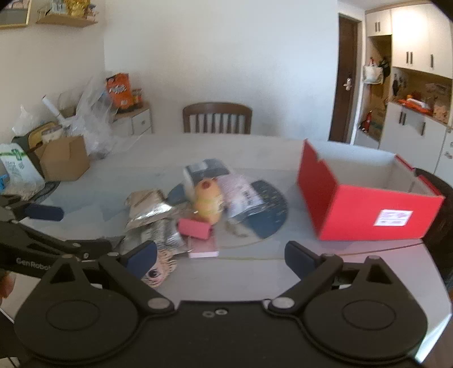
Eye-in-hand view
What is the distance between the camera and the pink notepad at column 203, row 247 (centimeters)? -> 30.4cm
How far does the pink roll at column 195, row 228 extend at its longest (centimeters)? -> 5.4cm
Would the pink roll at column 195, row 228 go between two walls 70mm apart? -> Yes
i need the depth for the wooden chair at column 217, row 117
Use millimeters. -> 1367mm
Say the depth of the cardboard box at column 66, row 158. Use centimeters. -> 45.4cm
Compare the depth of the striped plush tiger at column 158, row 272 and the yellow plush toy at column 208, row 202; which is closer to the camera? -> The striped plush tiger
